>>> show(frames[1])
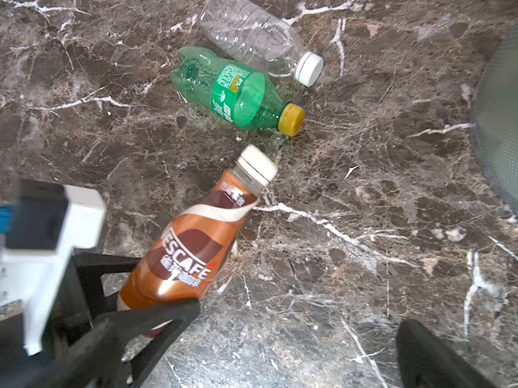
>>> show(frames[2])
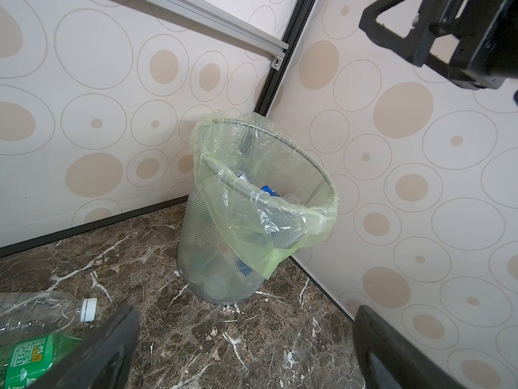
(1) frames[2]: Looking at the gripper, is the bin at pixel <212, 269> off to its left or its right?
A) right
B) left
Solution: B) left
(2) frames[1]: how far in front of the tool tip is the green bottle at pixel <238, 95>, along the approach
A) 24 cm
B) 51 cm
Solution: A) 24 cm
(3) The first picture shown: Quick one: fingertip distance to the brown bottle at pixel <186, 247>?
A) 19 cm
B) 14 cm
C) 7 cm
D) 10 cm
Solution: B) 14 cm
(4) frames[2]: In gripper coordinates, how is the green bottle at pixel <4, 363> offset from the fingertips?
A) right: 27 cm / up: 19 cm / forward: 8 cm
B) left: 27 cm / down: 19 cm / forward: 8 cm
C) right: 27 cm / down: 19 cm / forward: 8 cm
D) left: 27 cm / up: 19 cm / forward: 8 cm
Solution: B) left: 27 cm / down: 19 cm / forward: 8 cm
